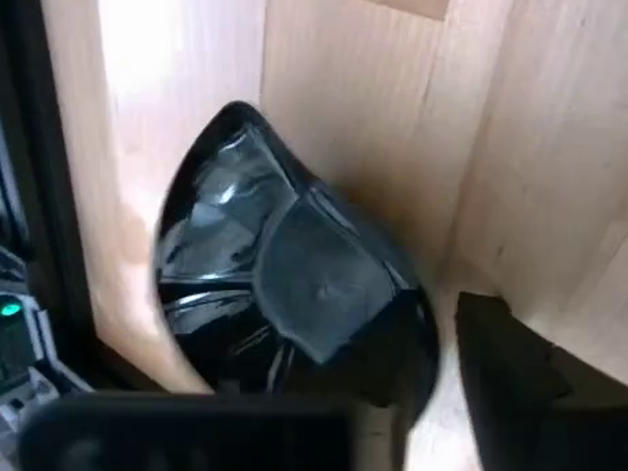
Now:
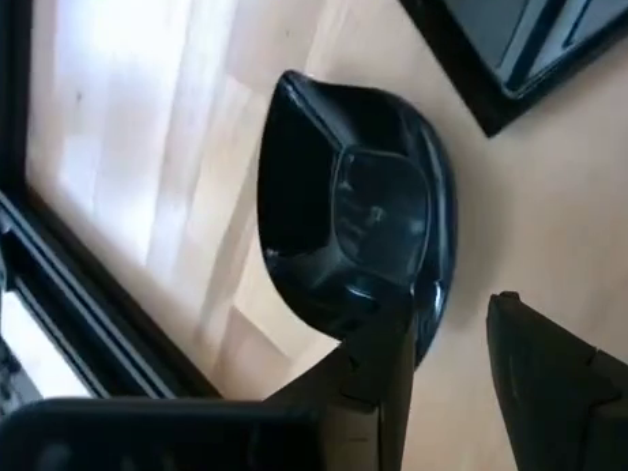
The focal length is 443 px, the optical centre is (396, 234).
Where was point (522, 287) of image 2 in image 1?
out of view
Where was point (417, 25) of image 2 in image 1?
out of view
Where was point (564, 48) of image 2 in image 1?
out of view
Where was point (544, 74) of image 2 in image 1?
out of view
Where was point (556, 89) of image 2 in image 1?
out of view
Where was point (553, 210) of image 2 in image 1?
out of view
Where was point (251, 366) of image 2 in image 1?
out of view
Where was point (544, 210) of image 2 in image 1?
out of view
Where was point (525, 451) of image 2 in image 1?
on the gripper
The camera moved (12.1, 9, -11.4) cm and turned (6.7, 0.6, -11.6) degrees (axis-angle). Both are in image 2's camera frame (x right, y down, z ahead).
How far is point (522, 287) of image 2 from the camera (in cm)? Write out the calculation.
Match in image 1: out of view, so can't triangulate
Estimated depth ~ 14.0 cm
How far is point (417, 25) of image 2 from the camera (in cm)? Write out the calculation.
Match in image 1: out of view, so can't triangulate
Estimated depth ~ 14.1 cm
